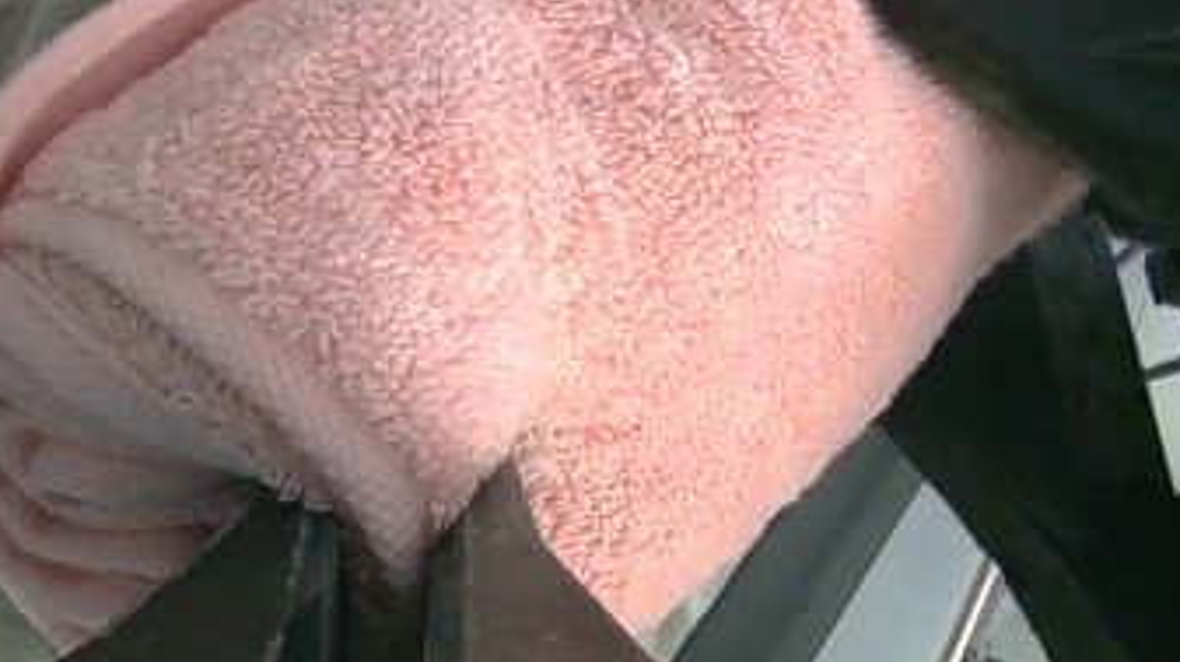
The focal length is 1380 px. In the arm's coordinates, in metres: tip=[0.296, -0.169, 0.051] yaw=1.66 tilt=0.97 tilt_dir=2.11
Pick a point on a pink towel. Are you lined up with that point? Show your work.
Pink towel: at (516, 145)
Going straight down, the gripper lands at: (413, 448)
Offset right in the picture ≈ 0.008 m
Offset up in the picture ≈ 0.034 m
Picture right, in the arm's axes = (cos(yaw), sin(yaw)) = (cos(1.66), sin(1.66)) = (-0.089, 0.996)
Picture up, in the arm's axes = (-sin(yaw), cos(yaw)) = (-0.996, -0.089)
Move = offset right × picture right + offset up × picture up = 0.008 × (-0.089, 0.996) + 0.034 × (-0.996, -0.089) = (-0.035, 0.005) m
Goal = tip + move = (0.296, -0.169) + (-0.035, 0.005) = (0.261, -0.164) m
Distance to move = √((-0.035)² + 0.005²) = 0.035 m
Lined up (within 0.02 m)? 0.035 ≥ 0.02, so no
